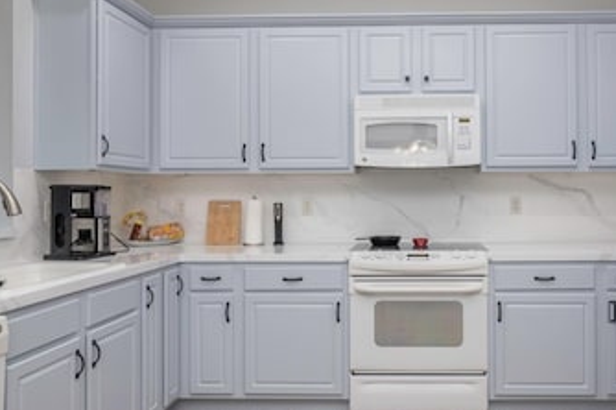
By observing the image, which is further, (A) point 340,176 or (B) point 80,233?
(A) point 340,176

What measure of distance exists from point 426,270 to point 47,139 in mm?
2106

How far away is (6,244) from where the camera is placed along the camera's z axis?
9.89 ft

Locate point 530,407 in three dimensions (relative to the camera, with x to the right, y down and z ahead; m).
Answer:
(1.27, 1.15, 3.08)

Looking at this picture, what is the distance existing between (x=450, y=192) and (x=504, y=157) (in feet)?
1.61

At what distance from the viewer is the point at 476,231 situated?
3.67 metres

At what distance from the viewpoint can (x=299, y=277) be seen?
10.8ft

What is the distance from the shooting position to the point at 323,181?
386cm

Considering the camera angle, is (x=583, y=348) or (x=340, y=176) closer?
(x=583, y=348)

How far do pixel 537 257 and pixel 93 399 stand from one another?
2.25m

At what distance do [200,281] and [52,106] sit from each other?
120 centimetres

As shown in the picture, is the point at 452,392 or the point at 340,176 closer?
the point at 452,392

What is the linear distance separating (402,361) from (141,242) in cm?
183

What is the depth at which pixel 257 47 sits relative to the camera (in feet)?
11.8

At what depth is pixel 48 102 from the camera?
3.18m

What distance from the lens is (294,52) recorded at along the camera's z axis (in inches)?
140

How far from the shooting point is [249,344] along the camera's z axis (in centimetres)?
334

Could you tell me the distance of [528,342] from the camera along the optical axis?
120 inches

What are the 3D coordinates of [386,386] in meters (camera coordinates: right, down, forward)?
(0.45, 1.01, 3.15)

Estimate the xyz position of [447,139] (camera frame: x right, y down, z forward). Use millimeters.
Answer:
(850, -397, 3306)

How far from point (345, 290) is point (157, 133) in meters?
1.55
